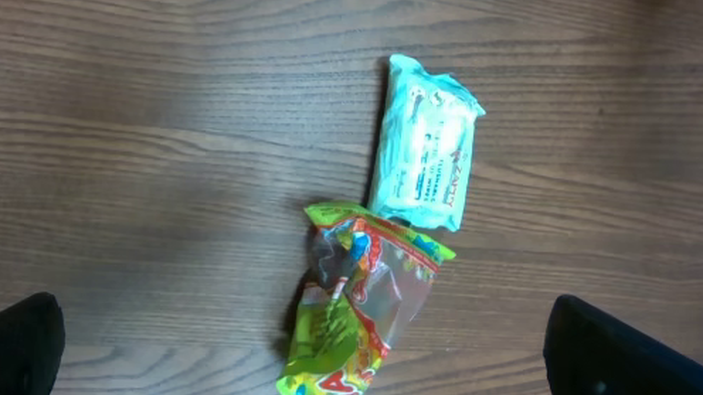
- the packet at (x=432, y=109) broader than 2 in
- yes
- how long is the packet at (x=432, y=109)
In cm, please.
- around 11.3 cm
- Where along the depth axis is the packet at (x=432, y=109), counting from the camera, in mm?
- around 336 mm
